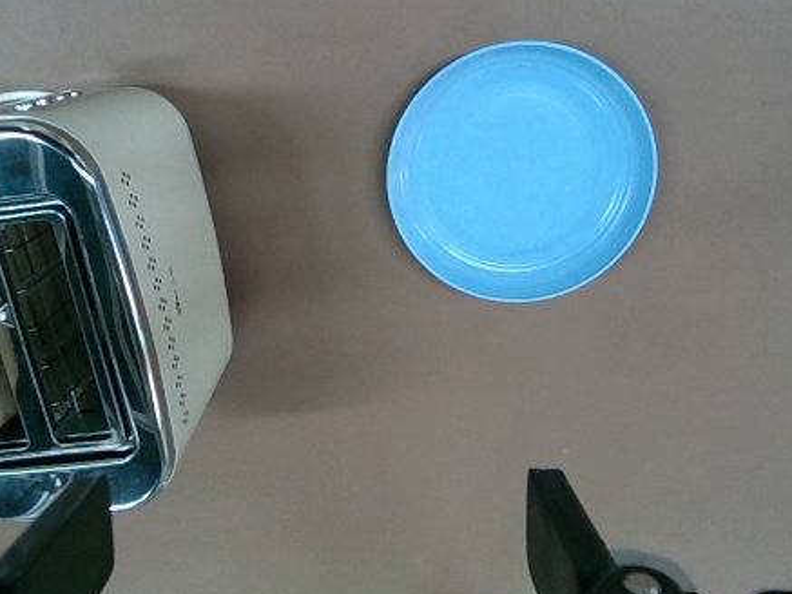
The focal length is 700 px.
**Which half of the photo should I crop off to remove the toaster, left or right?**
left

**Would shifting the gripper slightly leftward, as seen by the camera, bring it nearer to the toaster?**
yes

